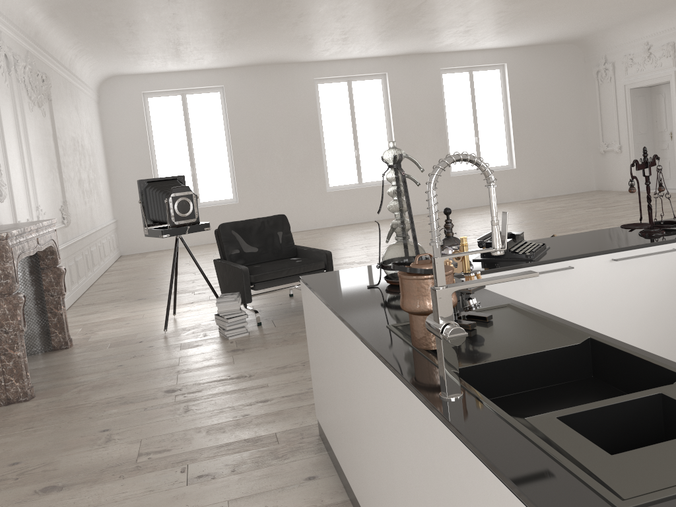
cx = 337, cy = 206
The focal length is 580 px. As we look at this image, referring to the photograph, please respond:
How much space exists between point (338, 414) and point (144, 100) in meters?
11.5

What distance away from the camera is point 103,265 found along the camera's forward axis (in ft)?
33.9

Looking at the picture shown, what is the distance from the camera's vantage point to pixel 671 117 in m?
13.3

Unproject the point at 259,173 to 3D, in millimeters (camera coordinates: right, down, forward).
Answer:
(-1787, -759, 13217)

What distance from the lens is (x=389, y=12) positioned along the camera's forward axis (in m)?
9.56

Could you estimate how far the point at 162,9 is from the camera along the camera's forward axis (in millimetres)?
7999

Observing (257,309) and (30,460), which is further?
(257,309)

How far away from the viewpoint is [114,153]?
12.5m

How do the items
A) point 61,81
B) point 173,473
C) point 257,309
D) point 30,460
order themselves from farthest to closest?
point 61,81 → point 257,309 → point 30,460 → point 173,473

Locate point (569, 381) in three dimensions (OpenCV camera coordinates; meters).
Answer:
(0.67, 0.50, 1.68)

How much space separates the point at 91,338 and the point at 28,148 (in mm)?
2400

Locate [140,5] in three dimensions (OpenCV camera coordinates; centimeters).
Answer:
(-260, -266, 771)

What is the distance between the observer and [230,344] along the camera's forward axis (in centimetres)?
510

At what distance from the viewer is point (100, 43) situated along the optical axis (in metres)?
9.51

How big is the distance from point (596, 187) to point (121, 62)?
38.8 feet

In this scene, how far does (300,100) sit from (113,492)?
441 inches

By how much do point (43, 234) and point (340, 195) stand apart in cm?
898

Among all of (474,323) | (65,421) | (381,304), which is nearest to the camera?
(474,323)

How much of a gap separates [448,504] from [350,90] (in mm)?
12876

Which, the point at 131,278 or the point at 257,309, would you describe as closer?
the point at 257,309

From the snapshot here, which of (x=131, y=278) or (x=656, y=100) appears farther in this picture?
(x=656, y=100)

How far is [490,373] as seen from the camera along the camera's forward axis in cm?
162

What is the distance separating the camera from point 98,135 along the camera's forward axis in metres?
11.8
